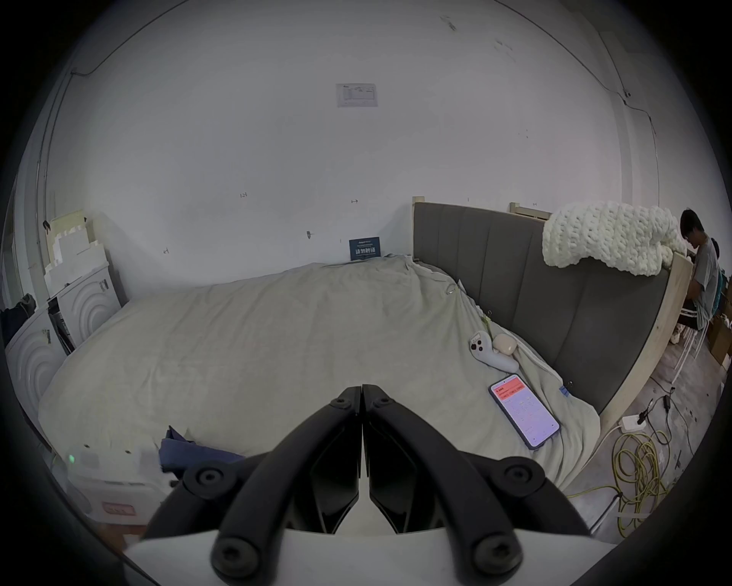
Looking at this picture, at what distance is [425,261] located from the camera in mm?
1018

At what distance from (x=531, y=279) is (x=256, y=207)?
1.255m

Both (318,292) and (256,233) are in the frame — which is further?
(256,233)

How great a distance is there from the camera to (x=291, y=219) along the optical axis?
1.110 m

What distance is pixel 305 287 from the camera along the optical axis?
35.15 inches

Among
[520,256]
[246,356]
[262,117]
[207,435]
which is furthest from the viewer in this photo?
[262,117]

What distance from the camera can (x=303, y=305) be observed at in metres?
0.745

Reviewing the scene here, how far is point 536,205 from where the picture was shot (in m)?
1.337

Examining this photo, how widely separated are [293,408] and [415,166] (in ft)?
4.230

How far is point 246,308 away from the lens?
755 mm

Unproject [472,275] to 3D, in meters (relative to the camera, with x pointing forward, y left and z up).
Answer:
(0.654, -0.345, 0.059)

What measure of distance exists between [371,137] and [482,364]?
1.195m

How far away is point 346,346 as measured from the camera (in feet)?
1.766

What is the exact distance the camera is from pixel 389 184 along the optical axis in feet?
3.709

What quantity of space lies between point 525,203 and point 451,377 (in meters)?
1.657

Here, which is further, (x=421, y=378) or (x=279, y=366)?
(x=279, y=366)

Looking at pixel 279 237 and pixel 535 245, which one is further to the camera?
pixel 279 237

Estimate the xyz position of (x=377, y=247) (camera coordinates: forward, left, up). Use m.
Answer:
(1.269, -0.065, 0.277)

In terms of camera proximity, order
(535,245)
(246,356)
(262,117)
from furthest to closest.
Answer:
(262,117), (246,356), (535,245)

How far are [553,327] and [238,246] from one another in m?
1.412

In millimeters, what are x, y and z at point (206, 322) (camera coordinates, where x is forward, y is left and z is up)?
(677, 609, -108)

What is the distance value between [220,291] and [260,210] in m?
0.487

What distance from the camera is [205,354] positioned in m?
0.513
